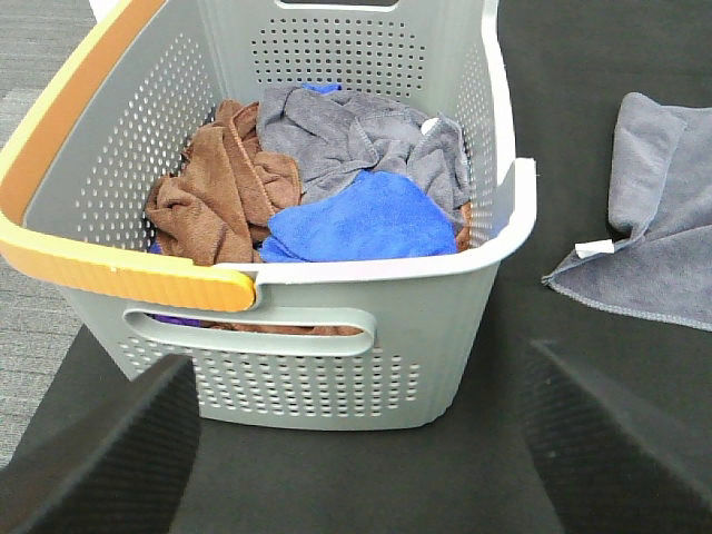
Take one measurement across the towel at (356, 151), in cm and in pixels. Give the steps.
Real span ≈ 18.5 cm
Edge pixels: (258, 134), (468, 172)
Span in pixels = sqrt((468 - 258)^2 + (172 - 134)^2) = 213 px
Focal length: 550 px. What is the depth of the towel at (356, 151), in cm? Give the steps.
Depth = focal length * real span / span in pixels = 550 * 18.5 / 213 = 47.8 cm
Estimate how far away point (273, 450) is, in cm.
36.8
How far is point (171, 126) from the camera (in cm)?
46.3
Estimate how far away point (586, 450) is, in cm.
9.2
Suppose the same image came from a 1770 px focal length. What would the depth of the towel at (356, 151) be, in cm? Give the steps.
Depth = focal length * real span / span in pixels = 1770 * 18.5 / 213 = 153.7 cm
